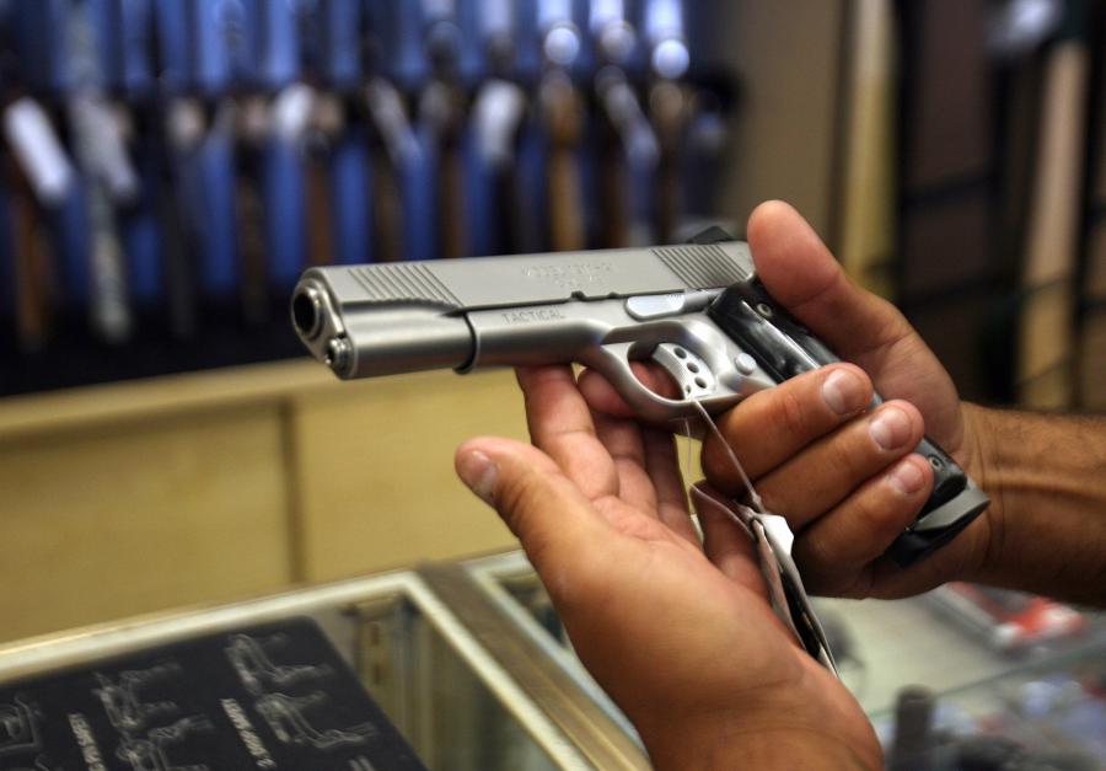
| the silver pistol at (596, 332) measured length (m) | 0.24 |
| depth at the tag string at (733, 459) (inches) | 22 |
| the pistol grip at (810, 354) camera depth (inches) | 22 |
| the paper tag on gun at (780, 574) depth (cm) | 53 |
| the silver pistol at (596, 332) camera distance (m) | 0.54 |
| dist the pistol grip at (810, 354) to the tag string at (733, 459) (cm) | 4 |
